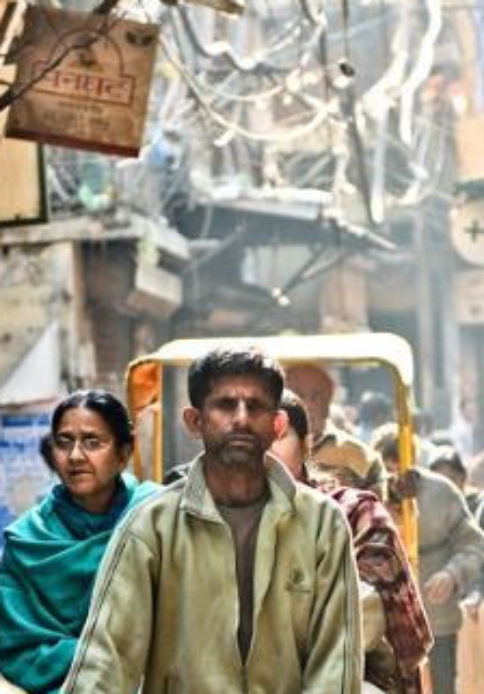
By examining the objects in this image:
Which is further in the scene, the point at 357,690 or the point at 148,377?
the point at 148,377

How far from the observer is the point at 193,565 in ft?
17.2

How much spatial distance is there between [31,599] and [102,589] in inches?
43.4

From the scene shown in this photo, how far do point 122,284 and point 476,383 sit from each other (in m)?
17.8

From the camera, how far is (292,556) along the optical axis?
17.2 ft

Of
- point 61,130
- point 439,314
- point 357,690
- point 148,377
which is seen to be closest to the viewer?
point 357,690

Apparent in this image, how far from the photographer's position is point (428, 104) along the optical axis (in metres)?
39.6

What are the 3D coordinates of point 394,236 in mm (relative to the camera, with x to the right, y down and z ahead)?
(2690, -1938, 39185)

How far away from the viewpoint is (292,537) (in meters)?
5.26

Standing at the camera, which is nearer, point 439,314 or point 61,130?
point 61,130

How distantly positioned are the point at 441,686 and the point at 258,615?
747 cm

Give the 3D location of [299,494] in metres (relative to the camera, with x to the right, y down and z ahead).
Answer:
(0.14, 0.35, 5.32)

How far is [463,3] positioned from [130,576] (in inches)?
1508

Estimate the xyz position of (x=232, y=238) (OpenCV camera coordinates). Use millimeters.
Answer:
(-119, -1331, 27543)

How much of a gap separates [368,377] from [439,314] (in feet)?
12.2

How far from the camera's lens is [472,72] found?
42400 millimetres

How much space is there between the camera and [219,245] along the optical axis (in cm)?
2686

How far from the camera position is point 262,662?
519 cm

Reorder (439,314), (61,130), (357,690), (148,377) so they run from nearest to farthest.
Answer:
(357,690) < (148,377) < (61,130) < (439,314)

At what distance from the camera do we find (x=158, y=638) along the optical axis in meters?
5.23

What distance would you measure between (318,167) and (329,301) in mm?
2130

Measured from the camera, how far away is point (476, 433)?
128ft
